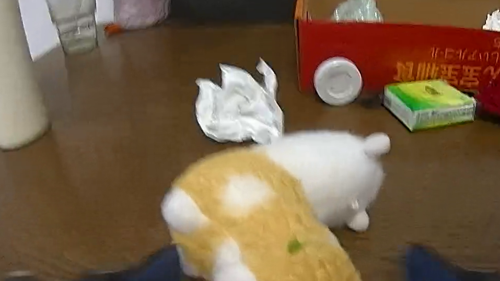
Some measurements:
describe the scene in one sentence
An orange and white plush toy lies on a dark brown table with a crumpled white tissue, a white round lid, a small green and yellow packet and a red cardboard box behind it.
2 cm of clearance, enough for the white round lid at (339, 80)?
no
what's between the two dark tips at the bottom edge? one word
Plush
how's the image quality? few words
Soft and slightly blurry
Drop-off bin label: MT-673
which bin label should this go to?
It should go to the bin labeled MT-673.
